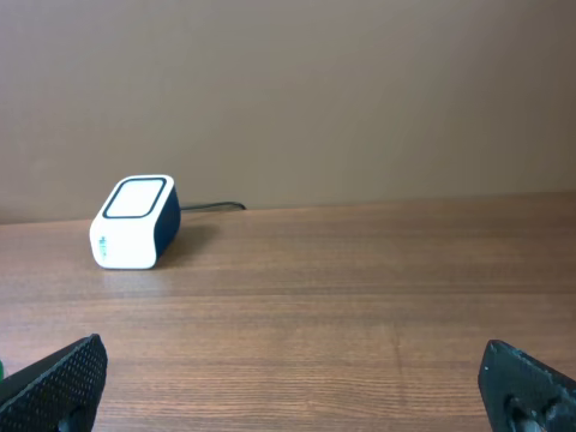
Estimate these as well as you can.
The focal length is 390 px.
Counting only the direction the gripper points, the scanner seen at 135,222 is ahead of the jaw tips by 36.9 cm.
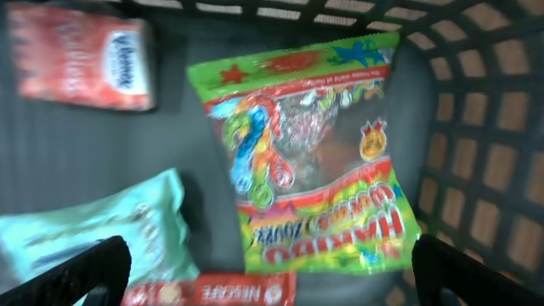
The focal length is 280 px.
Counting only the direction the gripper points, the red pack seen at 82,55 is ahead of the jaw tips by 9.7 cm.
